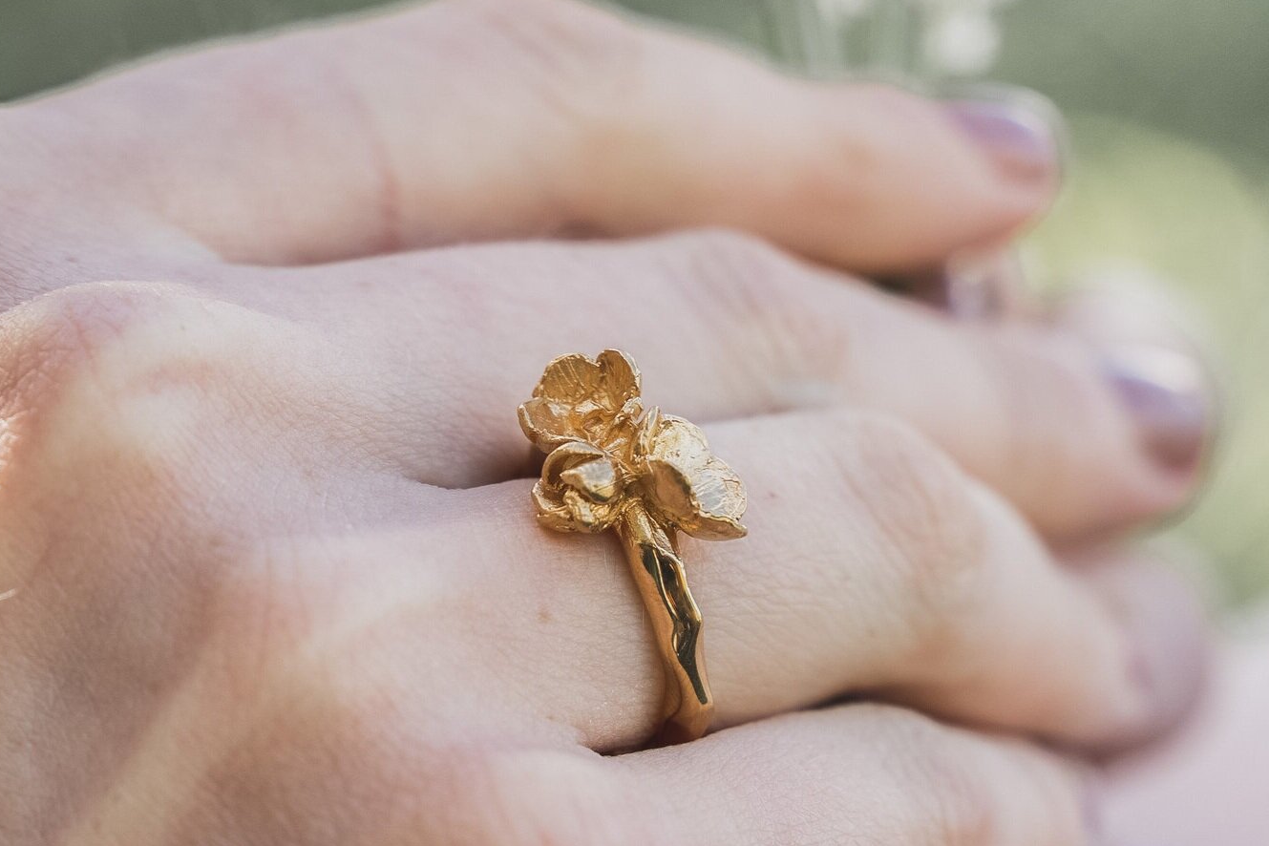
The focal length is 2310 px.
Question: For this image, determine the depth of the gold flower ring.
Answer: Around 15.0 cm

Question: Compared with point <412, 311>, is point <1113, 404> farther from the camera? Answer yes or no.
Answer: Yes

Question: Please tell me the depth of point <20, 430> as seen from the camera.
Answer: Around 14.8 cm

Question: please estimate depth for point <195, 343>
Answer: Around 15.0 cm

